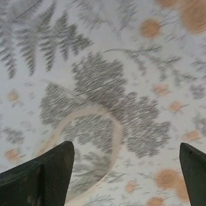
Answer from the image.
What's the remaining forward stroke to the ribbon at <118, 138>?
That'd be 5.5 centimetres.
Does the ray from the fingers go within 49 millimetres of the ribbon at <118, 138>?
No
